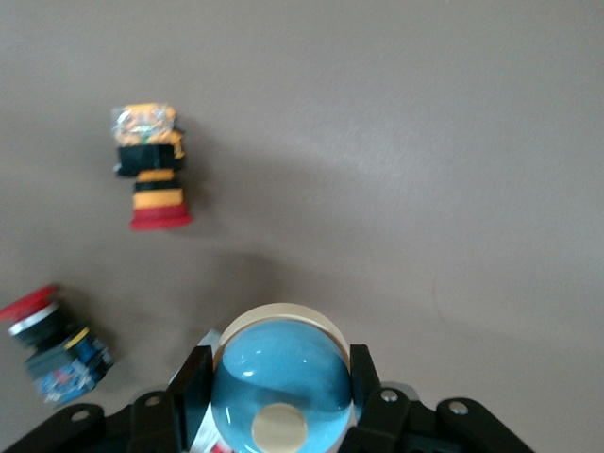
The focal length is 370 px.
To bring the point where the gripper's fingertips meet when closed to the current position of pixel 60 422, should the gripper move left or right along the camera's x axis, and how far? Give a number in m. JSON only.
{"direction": "left", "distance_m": 0.057}

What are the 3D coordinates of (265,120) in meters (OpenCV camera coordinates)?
(-0.026, -0.072, 0.245)

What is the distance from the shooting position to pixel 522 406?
28.5cm

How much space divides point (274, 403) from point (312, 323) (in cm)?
3.6

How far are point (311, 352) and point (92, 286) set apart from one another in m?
0.202

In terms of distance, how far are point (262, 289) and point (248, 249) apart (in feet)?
0.102

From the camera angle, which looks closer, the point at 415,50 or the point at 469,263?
the point at 415,50

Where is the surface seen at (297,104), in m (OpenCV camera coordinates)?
(-0.004, -0.083, 0.244)

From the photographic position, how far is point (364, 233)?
25.9cm

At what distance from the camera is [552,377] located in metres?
0.281

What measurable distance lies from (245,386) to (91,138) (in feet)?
0.675

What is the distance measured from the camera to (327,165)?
25.1cm

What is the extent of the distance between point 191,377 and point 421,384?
212 mm

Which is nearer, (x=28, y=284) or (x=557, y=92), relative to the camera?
(x=557, y=92)

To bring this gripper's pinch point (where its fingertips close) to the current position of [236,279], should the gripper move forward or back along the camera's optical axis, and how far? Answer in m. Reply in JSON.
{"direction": "forward", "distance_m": 0.101}

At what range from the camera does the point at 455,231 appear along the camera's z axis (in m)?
0.260

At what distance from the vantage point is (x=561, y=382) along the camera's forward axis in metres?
0.281

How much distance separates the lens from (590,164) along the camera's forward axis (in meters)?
0.252

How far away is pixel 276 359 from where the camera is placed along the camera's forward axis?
0.137 meters

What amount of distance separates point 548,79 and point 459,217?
10.8 centimetres

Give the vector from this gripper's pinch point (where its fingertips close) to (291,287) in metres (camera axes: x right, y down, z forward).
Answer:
(0.001, -0.017, 0.102)

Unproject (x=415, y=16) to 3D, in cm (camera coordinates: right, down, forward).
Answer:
(7.2, -13.7, 23.4)

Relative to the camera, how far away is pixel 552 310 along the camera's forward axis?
0.271 metres

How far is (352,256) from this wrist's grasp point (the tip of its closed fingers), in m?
0.115
